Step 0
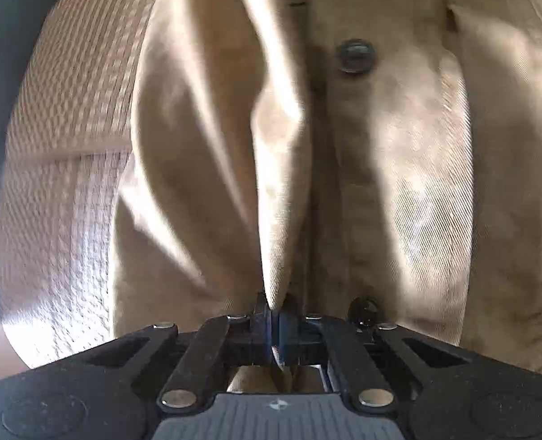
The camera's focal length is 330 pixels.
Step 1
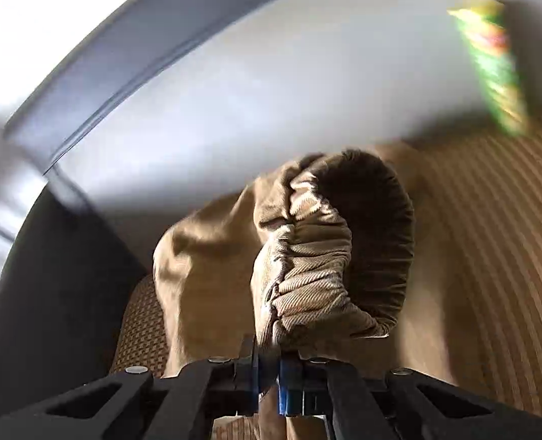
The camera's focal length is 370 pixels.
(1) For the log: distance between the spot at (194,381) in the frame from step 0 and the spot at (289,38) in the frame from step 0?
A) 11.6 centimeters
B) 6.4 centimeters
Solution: A) 11.6 centimeters
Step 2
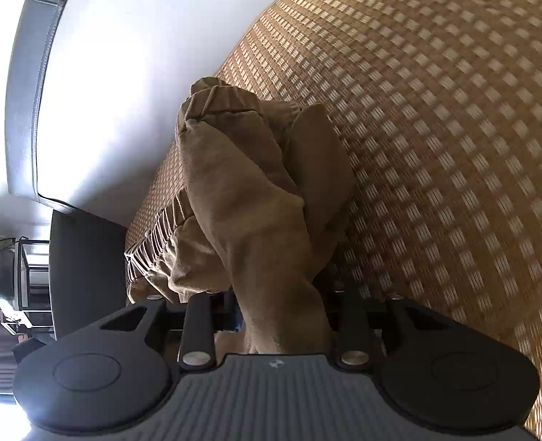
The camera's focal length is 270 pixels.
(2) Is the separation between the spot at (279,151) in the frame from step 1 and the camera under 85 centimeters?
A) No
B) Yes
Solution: B) Yes
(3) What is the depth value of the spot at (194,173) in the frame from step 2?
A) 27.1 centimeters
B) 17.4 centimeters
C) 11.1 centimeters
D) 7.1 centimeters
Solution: C) 11.1 centimeters
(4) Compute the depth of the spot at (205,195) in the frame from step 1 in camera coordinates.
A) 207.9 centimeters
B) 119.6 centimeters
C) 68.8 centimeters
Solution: C) 68.8 centimeters
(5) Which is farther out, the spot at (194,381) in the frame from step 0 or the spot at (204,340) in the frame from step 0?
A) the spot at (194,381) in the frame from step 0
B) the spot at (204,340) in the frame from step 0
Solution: B) the spot at (204,340) in the frame from step 0
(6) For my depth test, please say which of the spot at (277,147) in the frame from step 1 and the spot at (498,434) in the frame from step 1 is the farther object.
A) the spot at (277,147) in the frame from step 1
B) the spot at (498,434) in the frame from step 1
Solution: A) the spot at (277,147) in the frame from step 1
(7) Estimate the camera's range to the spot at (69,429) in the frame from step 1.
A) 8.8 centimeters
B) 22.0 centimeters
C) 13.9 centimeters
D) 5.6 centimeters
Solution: D) 5.6 centimeters
